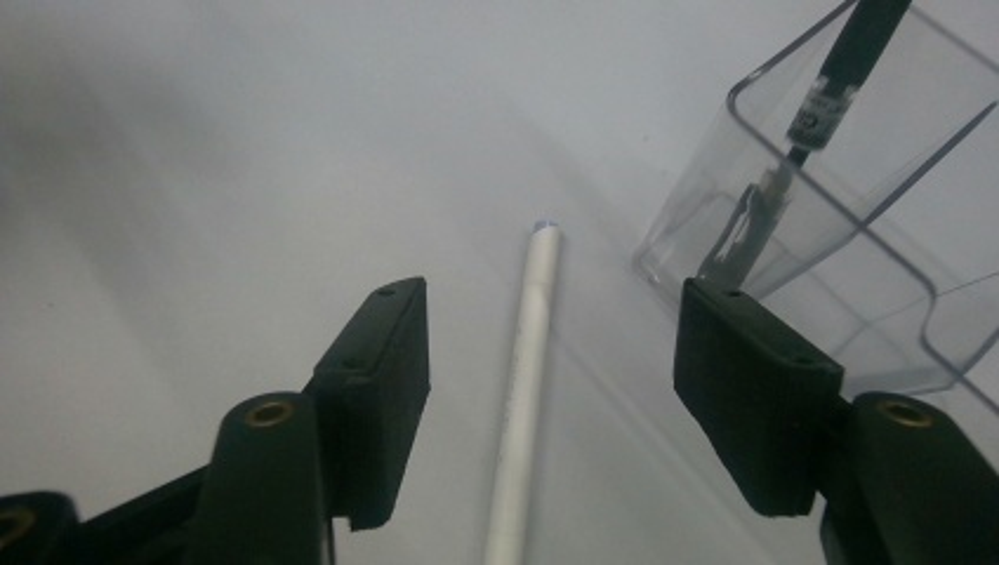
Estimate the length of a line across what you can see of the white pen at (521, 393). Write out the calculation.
Real size ≈ 1.4 cm
Edges: (506, 391), (544, 396)
Apparent size = sqrt((544 - 506)^2 + (396 - 391)^2) = 38 px
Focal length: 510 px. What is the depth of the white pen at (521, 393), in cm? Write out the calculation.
Distance from the camera = focal length * real size / apparent size = 510 * 1.4 / 38 = 18.8 cm
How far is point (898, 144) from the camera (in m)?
0.15
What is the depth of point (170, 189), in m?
0.23
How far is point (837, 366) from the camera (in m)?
0.07
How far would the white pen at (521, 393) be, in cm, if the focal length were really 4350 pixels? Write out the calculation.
Distance from the camera = focal length * real size / apparent size = 4350 * 1.4 / 38 = 160.3 cm
